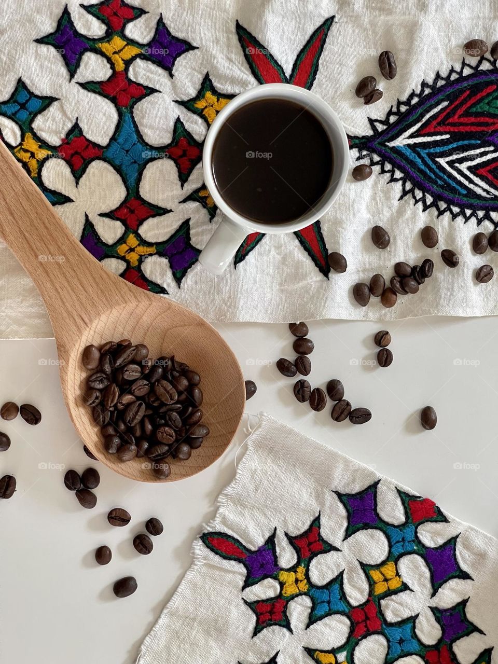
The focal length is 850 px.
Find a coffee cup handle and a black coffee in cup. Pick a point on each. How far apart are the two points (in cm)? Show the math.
Coffee cup handle: pixel (222, 246), depth ≈ 31.5 cm
Black coffee in cup: pixel (273, 161), depth ≈ 32.0 cm
Offset in the image plane ≈ 3.8 cm
Depth offset = 32.0 - 31.5 = 0.5 cm
Straight-line distance = sqrt(offset in the image plane^2 + depth offset^2) = sqrt(3.8^2 + 0.5^2) = 3.8 cm
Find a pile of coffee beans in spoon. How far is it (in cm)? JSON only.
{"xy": [143, 404], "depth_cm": 34.7}
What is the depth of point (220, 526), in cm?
37.2
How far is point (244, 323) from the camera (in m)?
0.370
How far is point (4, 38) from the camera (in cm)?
35.2
